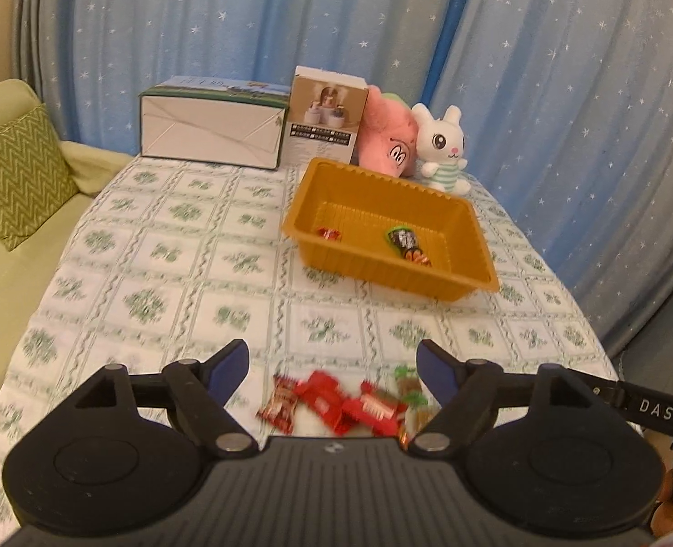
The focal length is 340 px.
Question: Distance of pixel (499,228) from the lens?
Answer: 62 cm.

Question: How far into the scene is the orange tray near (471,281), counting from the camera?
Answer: 38 cm.

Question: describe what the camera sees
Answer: A table with a green-and-white floral cloth holds an orange plastic bin, some wrapped candies, two boxes and a couple of plush toys, with blue starry curtains behind and the black gripper in front.

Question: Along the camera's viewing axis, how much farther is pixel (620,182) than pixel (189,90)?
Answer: 27 cm.

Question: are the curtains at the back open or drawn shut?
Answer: drawn shut

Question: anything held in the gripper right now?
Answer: No, the gripper is open and doesn't appear to be holding anything.

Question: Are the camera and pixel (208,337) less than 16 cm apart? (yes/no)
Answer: No.

